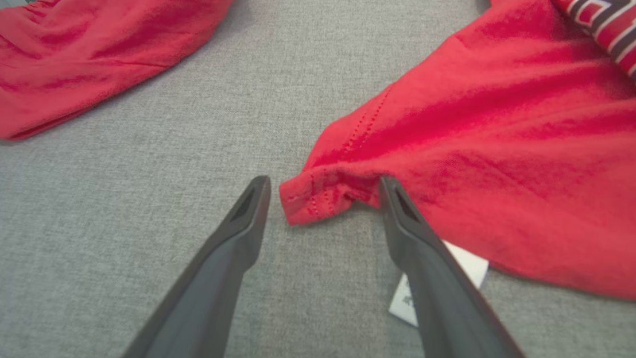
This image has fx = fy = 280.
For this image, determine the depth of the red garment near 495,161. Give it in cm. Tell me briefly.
Estimated at 11.1 cm.
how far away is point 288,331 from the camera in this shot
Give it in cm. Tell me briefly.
It's about 10.2 cm away.
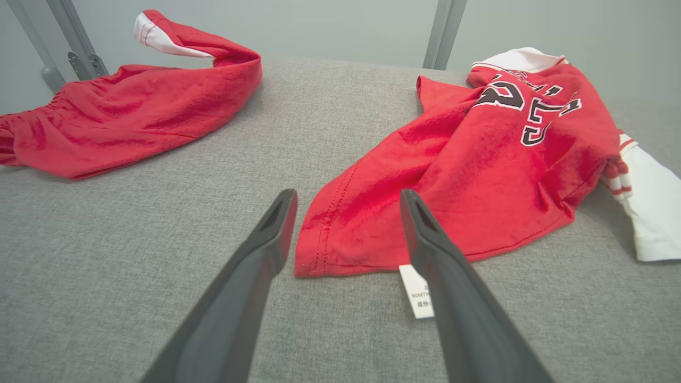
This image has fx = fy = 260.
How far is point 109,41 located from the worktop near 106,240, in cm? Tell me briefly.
Somewhere around 88.2 cm.
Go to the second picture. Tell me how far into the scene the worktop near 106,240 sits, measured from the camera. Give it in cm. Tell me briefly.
Its depth is about 16.3 cm.
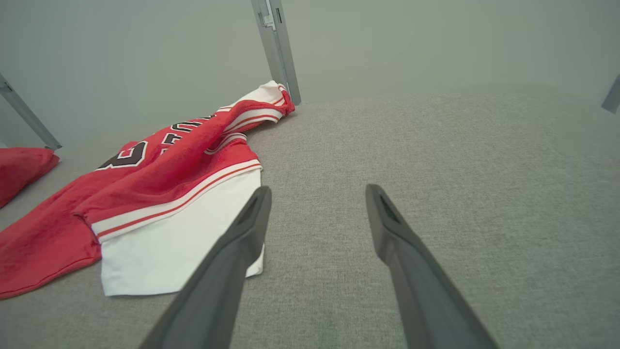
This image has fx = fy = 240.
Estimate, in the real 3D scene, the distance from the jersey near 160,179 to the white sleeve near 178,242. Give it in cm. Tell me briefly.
Approximately 7.0 cm.
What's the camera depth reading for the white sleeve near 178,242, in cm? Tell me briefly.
21.2 cm, roughly.
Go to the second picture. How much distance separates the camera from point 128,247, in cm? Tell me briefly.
It's roughly 16.1 cm from the lens.
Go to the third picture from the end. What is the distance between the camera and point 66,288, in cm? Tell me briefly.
Somewhere near 11.2 cm.
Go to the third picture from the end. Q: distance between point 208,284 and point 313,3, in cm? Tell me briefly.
The distance is about 21.7 cm.
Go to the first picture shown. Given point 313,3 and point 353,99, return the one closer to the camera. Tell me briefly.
Point 353,99 is closest.
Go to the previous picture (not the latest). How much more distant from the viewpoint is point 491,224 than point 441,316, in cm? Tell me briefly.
I'd say 11.1 cm.
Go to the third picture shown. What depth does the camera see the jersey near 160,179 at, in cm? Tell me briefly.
That's 23.8 cm.
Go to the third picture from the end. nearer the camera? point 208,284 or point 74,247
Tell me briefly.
Pretty sure it's point 208,284.
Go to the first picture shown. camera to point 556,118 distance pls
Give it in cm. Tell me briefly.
Roughly 12.4 cm.
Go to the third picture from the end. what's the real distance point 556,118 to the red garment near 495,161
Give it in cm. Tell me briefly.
roughly 4.5 cm
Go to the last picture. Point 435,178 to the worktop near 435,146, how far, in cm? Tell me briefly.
Looks like 5.3 cm.
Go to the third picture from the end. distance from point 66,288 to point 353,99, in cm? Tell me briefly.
I'd say 15.7 cm.
